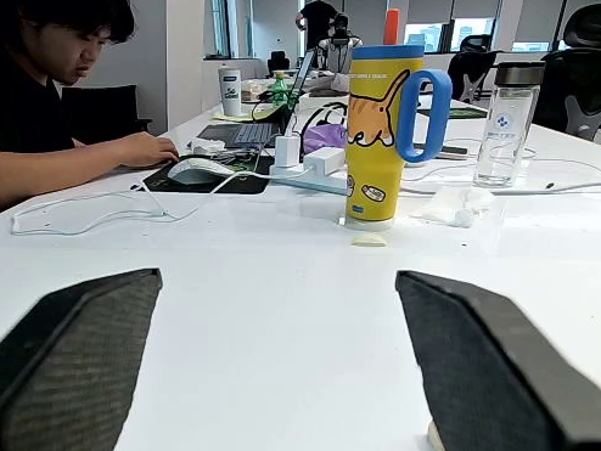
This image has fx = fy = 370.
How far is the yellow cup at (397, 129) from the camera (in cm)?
44.4
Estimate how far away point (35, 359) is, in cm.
5.5
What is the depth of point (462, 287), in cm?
7.4
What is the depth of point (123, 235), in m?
0.475
